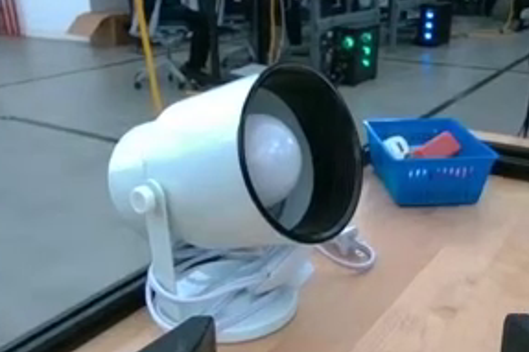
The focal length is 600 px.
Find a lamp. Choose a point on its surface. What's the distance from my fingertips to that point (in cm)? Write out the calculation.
Where the fingertips would meet: pixel (356, 335), depth: about 11.0 cm
Lamp: pixel (236, 170), depth: about 32.0 cm
Forward = object depth - fingertip depth = 32.0 - 11.0 = 21.0 cm
Right of the fingertips: about -4.5 cm
Down from the fingertips: about -5.1 cm
Straight-line distance = sqrt(forward^2 + right^2 + down^2) = sqrt(21.0^2 + (-4.5)^2 + (-5.1)^2) = 22.1 cm
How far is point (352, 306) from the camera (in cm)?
45.7
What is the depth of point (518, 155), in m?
0.745
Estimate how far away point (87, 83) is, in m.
4.670
